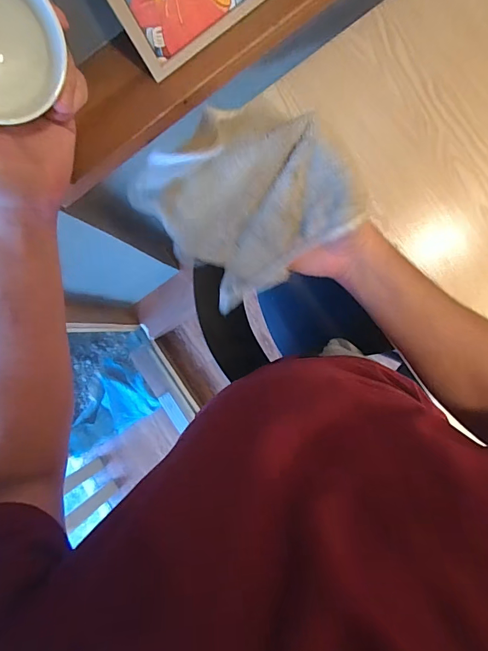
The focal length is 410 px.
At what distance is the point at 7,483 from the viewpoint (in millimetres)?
312

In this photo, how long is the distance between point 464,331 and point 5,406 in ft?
1.245

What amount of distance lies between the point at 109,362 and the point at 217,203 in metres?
1.314

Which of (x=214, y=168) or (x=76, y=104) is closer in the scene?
(x=76, y=104)

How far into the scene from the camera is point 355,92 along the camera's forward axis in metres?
0.730

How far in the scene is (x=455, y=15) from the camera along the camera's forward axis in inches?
28.21

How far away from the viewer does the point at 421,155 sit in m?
0.719

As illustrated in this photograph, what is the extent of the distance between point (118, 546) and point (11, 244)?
21.2cm

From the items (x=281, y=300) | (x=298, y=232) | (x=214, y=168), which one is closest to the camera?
(x=214, y=168)

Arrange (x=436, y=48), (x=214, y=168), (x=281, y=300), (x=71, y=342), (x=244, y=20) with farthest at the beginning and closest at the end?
(x=71, y=342) → (x=281, y=300) → (x=436, y=48) → (x=244, y=20) → (x=214, y=168)

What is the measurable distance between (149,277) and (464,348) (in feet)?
3.724

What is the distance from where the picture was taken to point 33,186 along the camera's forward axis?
0.268 meters

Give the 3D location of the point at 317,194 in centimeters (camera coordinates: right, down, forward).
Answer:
(5.9, -10.6, 33.3)

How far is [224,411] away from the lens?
38.5 centimetres

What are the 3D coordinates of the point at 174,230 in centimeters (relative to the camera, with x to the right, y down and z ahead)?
(-5.6, -7.7, 33.1)

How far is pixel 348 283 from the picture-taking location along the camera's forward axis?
0.391 metres

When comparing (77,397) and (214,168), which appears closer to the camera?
(214,168)

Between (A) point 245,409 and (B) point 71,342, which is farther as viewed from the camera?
(B) point 71,342

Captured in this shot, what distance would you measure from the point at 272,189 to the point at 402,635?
283mm

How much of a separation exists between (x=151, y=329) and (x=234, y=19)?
1.003m

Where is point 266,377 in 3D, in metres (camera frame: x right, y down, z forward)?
(0.025, 0.057, 0.450)

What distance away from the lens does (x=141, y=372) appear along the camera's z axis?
146.3 centimetres

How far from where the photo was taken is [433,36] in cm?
72.3
